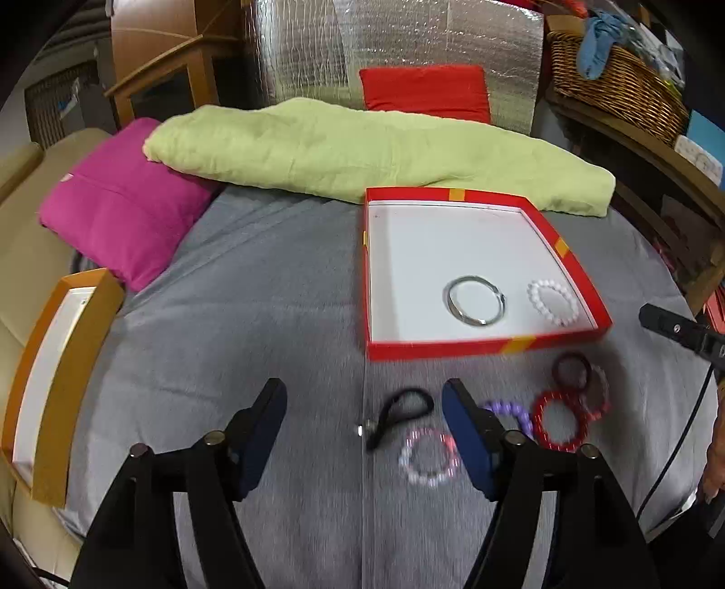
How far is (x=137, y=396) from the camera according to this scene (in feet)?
0.716

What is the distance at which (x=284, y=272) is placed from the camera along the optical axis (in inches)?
12.49

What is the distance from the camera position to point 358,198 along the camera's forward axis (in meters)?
0.399

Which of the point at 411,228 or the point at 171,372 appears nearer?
the point at 171,372

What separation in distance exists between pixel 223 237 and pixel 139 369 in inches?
8.81

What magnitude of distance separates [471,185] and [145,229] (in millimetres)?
532

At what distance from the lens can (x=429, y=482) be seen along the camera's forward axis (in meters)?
0.170

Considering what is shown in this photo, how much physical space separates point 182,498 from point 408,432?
20.5 cm

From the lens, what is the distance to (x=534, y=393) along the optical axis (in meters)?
0.204

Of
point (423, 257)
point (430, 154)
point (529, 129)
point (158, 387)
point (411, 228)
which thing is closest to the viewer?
point (158, 387)

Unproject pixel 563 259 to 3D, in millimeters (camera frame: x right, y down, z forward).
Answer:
(267, -68, 295)

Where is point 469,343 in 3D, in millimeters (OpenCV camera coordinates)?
(88, 27, 216)

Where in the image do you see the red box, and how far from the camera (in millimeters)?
[453,349], 224 millimeters

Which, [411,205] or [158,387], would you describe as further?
[411,205]

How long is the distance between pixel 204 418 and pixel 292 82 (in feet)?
3.353

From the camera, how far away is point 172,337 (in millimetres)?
265

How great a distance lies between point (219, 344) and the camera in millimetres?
256

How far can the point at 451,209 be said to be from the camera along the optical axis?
383mm
